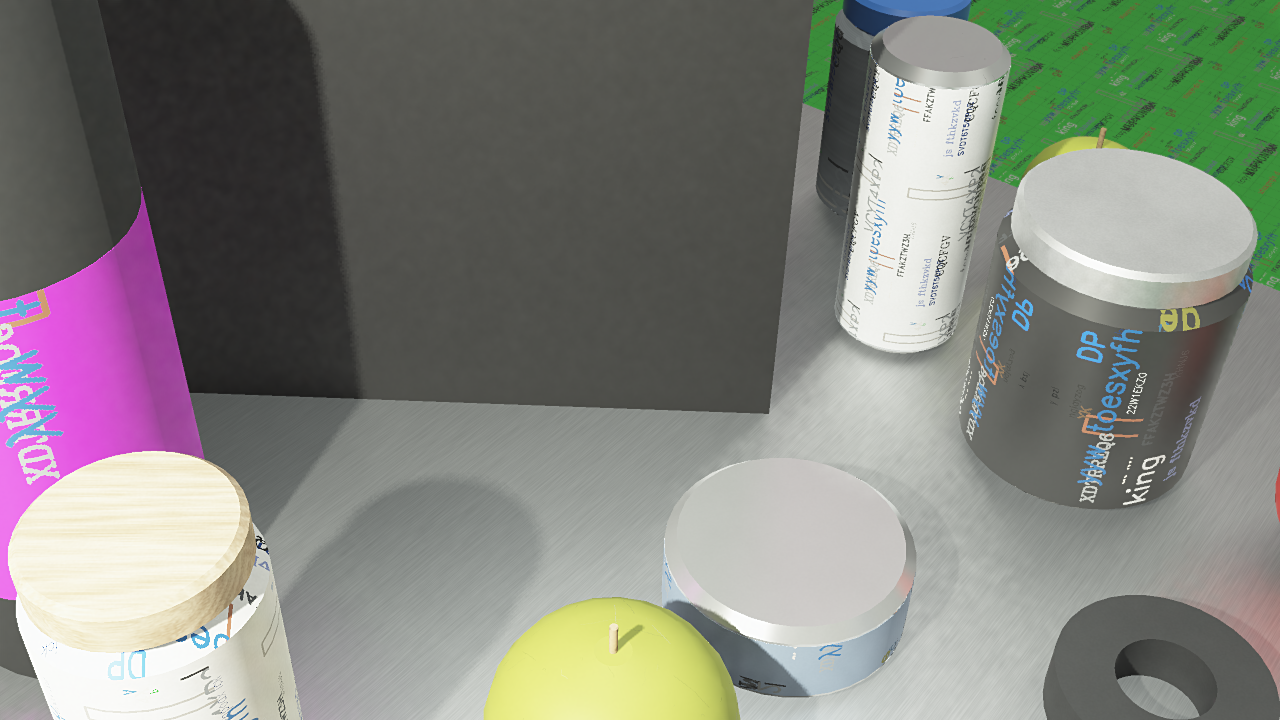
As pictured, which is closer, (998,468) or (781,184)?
(781,184)

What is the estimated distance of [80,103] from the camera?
0.38m

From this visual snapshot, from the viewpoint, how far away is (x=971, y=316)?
2.108 feet

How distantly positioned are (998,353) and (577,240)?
16.0 centimetres

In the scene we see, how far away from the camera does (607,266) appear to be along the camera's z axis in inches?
21.46

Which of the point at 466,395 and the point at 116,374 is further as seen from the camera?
the point at 466,395

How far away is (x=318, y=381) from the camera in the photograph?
586 millimetres

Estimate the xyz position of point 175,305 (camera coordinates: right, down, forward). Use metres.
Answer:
(-0.179, -0.021, 0.563)

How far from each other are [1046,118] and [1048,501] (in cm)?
168.3

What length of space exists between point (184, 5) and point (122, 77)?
0.04 m

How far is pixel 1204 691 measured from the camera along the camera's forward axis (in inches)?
18.78

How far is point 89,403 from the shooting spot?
41.9cm

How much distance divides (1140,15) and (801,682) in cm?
216.8

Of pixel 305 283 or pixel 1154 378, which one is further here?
pixel 305 283

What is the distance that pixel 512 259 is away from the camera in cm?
54.4

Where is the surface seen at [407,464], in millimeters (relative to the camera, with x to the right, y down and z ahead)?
(-90, 40, 563)

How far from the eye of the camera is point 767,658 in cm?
46.7
